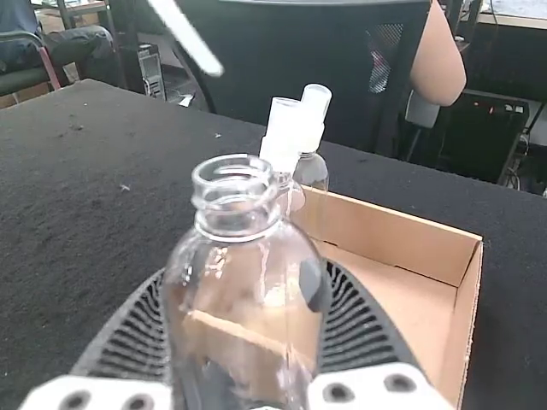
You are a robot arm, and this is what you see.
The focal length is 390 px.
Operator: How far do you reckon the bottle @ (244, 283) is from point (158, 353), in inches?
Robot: 1.0 inches
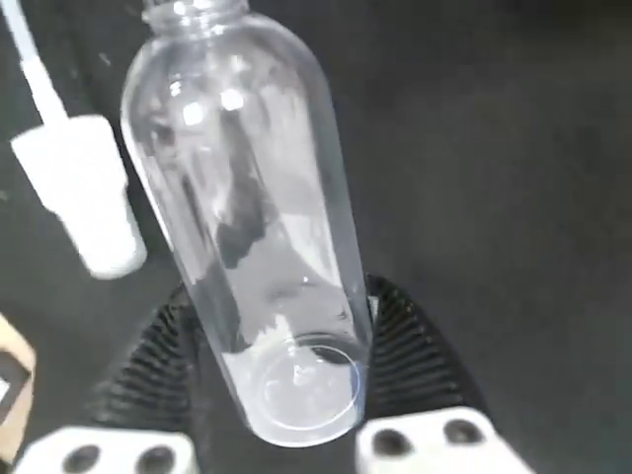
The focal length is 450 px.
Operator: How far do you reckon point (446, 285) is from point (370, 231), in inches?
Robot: 1.4 inches
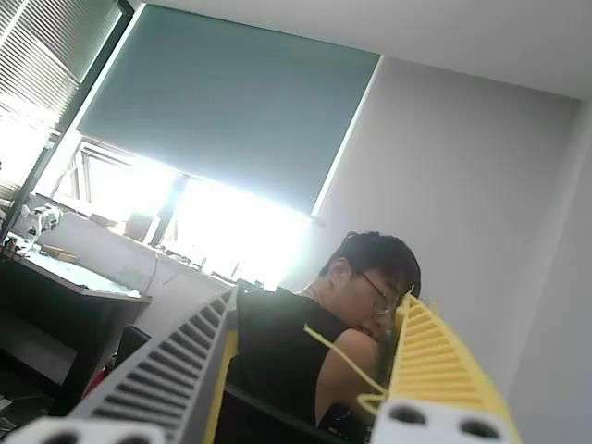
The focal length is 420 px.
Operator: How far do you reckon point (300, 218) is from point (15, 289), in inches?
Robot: 57.2 inches
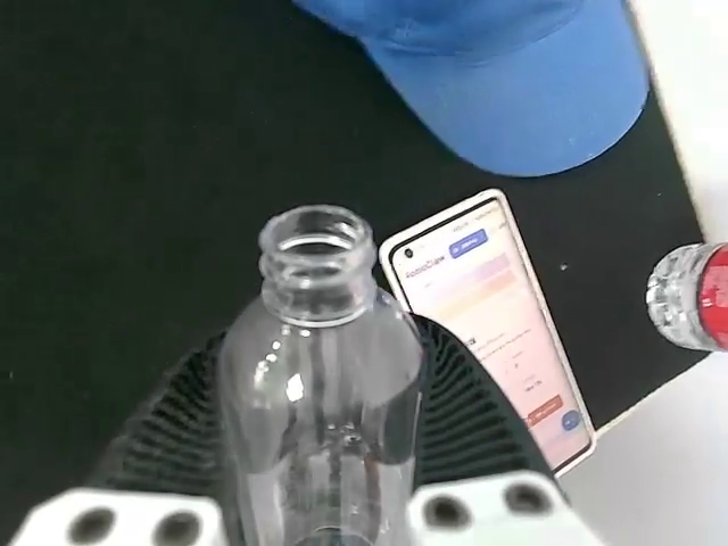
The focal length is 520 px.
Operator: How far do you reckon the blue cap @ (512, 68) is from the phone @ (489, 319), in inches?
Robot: 5.0 inches
